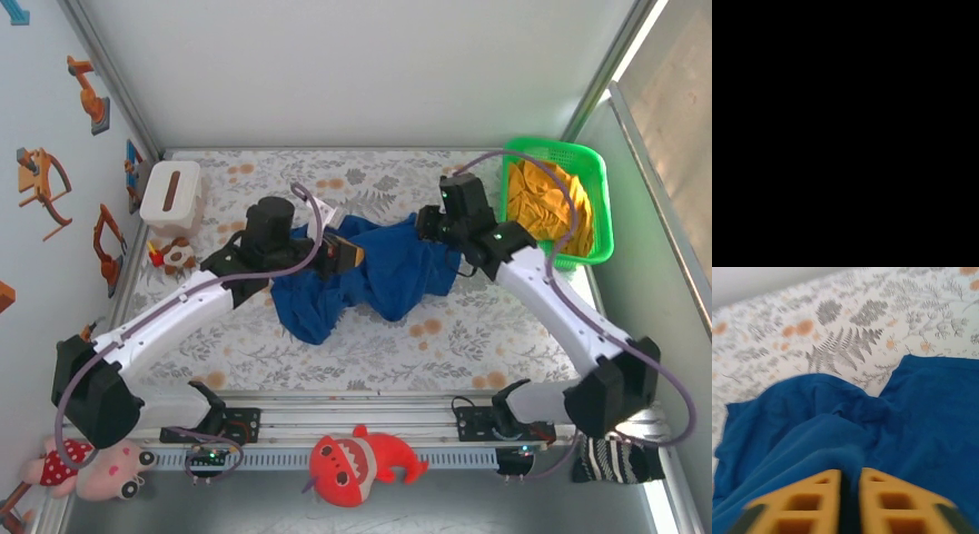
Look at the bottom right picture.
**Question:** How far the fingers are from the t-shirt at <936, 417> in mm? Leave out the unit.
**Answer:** 239

